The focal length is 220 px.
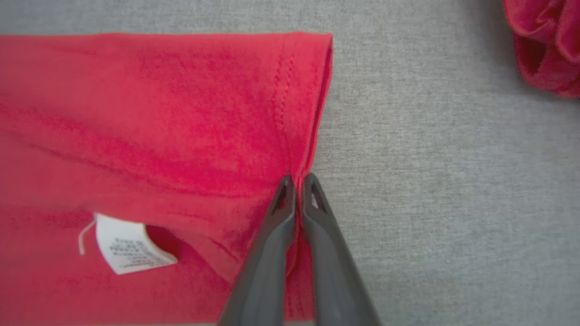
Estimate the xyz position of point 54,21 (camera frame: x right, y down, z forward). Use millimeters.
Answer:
(-126, -75, 112)

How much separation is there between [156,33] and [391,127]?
126 millimetres

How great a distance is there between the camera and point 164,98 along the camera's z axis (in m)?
0.11

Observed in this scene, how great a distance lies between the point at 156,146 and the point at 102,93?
38 mm

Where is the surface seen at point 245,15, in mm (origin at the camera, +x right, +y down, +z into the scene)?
(-23, -77, 116)

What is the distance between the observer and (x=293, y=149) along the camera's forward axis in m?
0.10

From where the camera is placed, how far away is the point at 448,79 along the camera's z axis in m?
0.12

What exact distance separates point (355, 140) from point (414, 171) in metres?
0.03

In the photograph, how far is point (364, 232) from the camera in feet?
0.34

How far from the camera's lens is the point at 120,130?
0.10m

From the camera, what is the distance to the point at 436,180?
0.355 feet

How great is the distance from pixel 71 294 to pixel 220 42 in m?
0.14

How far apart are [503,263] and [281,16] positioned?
0.17 m

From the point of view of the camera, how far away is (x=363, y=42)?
4.63 inches

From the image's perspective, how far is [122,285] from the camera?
0.10 m

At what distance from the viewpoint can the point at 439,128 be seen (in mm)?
112

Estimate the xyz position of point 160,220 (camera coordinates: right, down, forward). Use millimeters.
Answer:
(-57, 26, 98)

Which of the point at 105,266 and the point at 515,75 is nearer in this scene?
the point at 105,266

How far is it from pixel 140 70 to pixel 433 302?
0.18 meters

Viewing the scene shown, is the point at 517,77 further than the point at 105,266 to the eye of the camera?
Yes
